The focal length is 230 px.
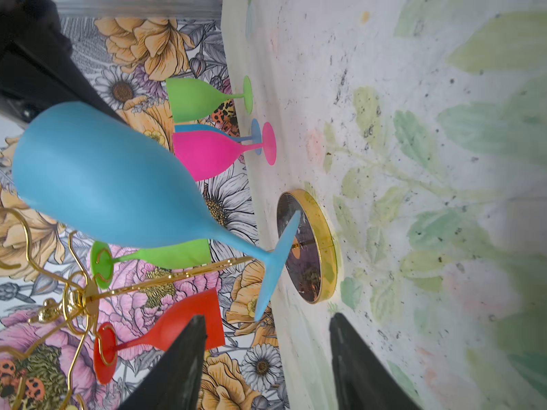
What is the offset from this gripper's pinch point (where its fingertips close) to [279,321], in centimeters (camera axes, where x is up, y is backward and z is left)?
(-24.1, -52.6, -1.8)

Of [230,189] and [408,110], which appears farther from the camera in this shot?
[230,189]

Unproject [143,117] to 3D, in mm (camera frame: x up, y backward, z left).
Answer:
(228, -627, 364)

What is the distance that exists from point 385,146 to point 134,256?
389 mm

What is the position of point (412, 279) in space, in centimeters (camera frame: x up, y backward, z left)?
(-5.3, -17.9, -10.5)

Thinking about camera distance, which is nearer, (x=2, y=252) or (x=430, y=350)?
(x=430, y=350)

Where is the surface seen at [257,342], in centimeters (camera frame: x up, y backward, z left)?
(-38.6, -70.4, 5.1)

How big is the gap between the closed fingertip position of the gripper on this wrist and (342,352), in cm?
3.0

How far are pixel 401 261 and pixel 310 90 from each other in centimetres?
19.2

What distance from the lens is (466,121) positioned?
0.124 m

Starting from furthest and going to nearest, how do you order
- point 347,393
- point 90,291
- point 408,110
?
point 90,291 > point 408,110 > point 347,393

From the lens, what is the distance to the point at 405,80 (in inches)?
5.95

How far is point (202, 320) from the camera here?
9.3 centimetres

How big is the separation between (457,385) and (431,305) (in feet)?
0.156

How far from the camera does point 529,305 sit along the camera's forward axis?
11.6 cm

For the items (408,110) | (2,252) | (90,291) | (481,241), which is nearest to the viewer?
(481,241)

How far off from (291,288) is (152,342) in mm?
251

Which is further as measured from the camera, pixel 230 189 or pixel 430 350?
pixel 230 189

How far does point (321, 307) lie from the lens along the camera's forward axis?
1.146ft

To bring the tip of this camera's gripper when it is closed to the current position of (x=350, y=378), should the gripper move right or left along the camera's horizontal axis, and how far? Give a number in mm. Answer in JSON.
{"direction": "right", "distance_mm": 28}

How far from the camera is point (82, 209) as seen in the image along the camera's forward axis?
0.136 metres

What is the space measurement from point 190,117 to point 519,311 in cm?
51.5

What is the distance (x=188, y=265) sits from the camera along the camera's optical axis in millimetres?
377

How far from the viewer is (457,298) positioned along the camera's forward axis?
0.148 metres

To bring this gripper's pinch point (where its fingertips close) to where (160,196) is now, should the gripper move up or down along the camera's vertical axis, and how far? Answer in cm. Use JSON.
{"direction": "up", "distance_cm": 5.3}

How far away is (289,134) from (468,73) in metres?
0.240

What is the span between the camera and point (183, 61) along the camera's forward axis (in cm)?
66.2
